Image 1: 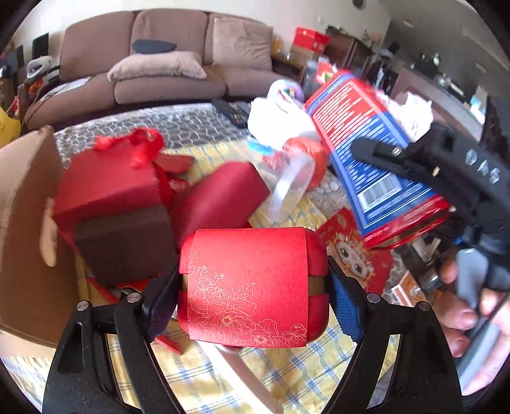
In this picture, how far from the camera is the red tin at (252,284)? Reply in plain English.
The red tin at (252,284) is at a depth of 3.3 inches.
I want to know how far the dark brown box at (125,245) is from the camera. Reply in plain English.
The camera sees the dark brown box at (125,245) at a depth of 6.0 inches.
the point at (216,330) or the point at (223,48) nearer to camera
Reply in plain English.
Comparing how far the point at (216,330) and the point at (223,48) are from the camera, the nearer is the point at (216,330).
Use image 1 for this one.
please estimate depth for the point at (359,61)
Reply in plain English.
The point at (359,61) is at a depth of 70.6 inches.
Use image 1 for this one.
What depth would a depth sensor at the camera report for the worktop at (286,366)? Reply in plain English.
The range from the camera to the worktop at (286,366) is 6.7 inches.
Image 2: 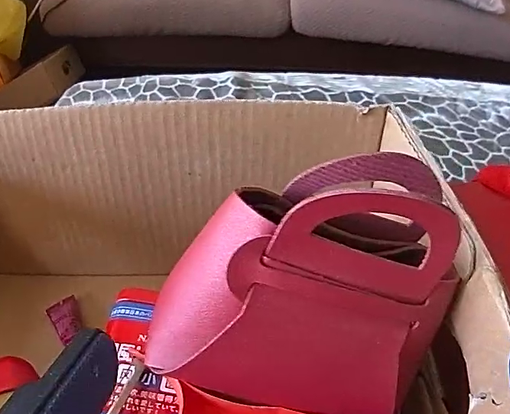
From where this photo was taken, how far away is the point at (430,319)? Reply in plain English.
From the viewpoint of this photo, the point at (430,319) is 7.2 inches away.
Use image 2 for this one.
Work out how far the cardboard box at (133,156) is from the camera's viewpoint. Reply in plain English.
In camera coordinates, the cardboard box at (133,156) has a depth of 11.2 inches.
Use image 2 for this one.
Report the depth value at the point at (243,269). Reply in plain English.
The estimated depth of the point at (243,269) from the camera is 6.5 inches.
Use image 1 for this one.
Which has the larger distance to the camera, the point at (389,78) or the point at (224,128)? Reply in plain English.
Depth comparison of the point at (389,78) and the point at (224,128): the farther is the point at (389,78).
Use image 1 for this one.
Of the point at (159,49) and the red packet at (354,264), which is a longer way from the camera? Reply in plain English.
Measured from the camera, the farther of the point at (159,49) and the red packet at (354,264) is the point at (159,49).
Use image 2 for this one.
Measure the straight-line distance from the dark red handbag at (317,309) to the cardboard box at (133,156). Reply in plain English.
The segment joining the dark red handbag at (317,309) and the cardboard box at (133,156) has a length of 6.5 inches.
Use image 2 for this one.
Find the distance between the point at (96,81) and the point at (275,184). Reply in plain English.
Taking depth into account, the point at (96,81) and the point at (275,184) are 16.0 inches apart.
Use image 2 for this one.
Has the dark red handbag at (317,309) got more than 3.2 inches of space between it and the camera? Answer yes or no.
yes
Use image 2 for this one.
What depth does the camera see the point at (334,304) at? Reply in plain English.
The point at (334,304) lies at roughly 6.7 inches from the camera.
